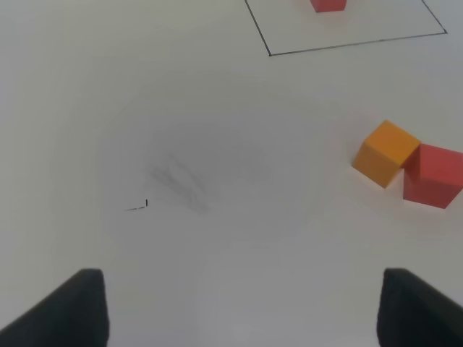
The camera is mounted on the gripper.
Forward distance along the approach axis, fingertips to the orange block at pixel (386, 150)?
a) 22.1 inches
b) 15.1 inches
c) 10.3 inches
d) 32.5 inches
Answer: c) 10.3 inches
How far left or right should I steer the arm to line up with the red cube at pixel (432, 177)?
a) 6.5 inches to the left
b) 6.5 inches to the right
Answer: b) 6.5 inches to the right
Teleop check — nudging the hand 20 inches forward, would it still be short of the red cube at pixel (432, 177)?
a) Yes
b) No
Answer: b) No
